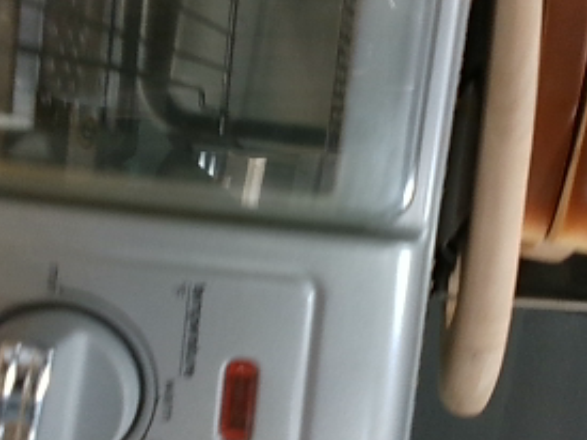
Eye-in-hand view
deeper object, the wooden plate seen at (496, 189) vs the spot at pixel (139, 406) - The wooden plate seen at (496, 189).
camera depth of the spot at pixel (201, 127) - 0.148 metres.
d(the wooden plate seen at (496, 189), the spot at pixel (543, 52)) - 0.046 metres.
